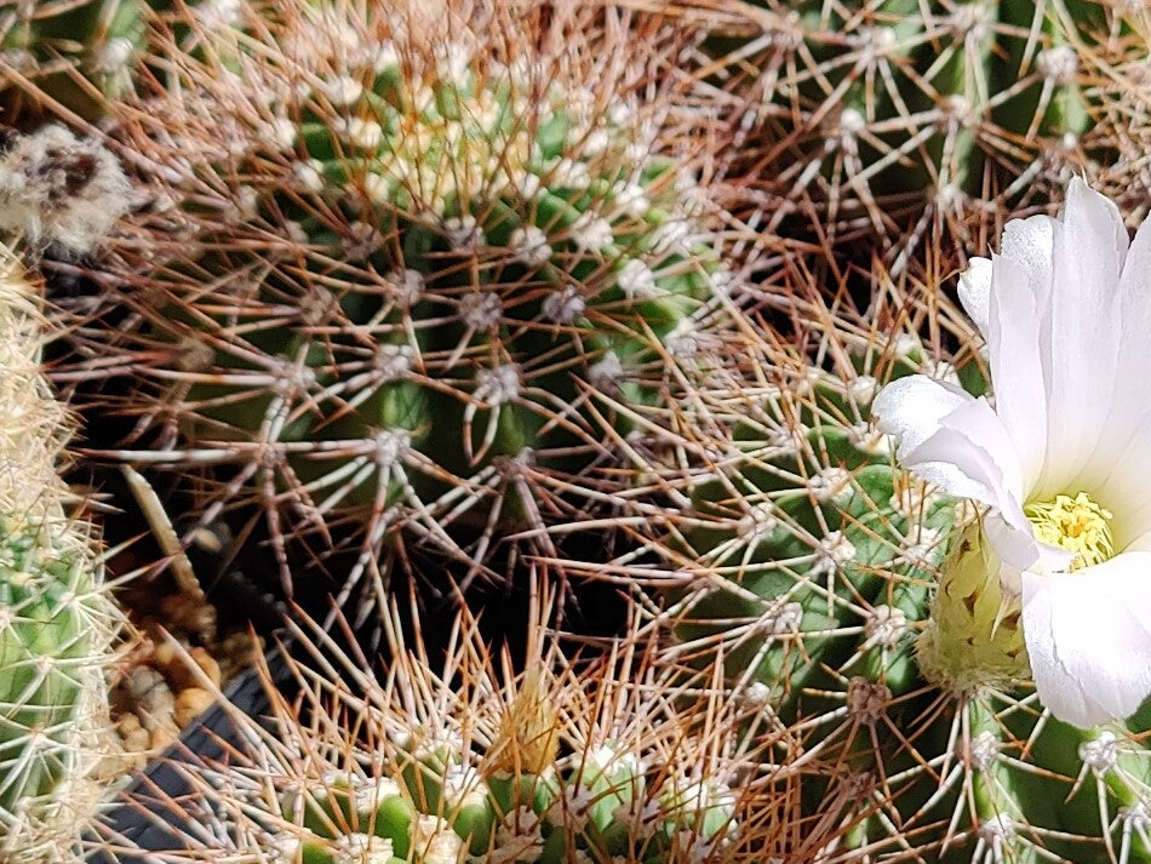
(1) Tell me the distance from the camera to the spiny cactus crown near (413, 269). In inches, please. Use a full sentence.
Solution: Relative to the camera, the spiny cactus crown near (413, 269) sits at a depth of 9.6 in.
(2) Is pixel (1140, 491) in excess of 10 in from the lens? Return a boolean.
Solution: False
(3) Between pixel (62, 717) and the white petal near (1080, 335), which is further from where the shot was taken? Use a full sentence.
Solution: Ranking the white petal near (1080, 335) and pixel (62, 717) by depth, the farther comes out as pixel (62, 717).
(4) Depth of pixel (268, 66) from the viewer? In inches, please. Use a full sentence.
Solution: The camera sees pixel (268, 66) at a depth of 10.0 in.
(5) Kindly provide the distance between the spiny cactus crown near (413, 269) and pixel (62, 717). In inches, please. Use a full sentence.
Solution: The estimated distance from pixel (62, 717) to the spiny cactus crown near (413, 269) is 2.2 in.
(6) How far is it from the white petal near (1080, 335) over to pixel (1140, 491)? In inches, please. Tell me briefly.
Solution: Straight-line distance, the white petal near (1080, 335) to pixel (1140, 491): 0.6 in.
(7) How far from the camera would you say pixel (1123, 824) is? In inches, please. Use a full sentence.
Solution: In camera coordinates, pixel (1123, 824) has a depth of 8.8 in.
